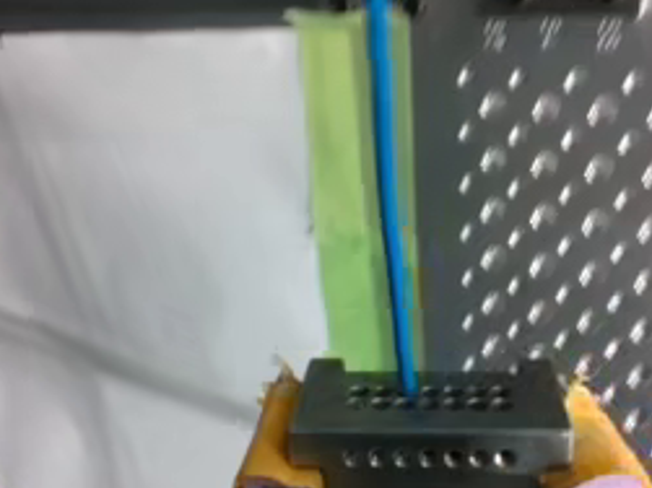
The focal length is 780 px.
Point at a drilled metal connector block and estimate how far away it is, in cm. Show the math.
Pixel: (471, 437)
Edges: (292, 427), (567, 427)
Span in pixels = 567 − 292 = 275 px
True span ≈ 3.9 cm
Distance = focal length × true span ÷ span in pixels = 780 × 3.9 ÷ 275 = 11.1 cm
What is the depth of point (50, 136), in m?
0.412
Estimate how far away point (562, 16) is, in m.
0.255
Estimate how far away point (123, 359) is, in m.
0.461
